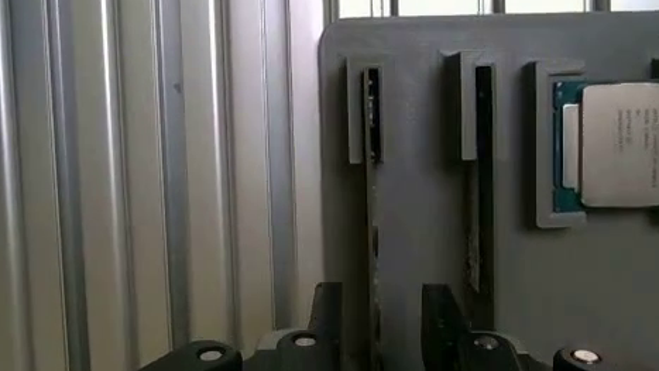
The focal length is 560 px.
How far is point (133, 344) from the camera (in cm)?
21.4
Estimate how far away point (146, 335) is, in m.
0.213
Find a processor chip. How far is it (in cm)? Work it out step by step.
Location: (635, 124)
Opposite edges: (635, 83), (635, 206)
Size in the image = 206 - 83 = 123 px
Physical size ~ 4.2 cm
Depth = focal length * physical size / size in the image = 560 * 4.2 / 123 = 19.1 cm
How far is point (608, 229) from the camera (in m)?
0.204
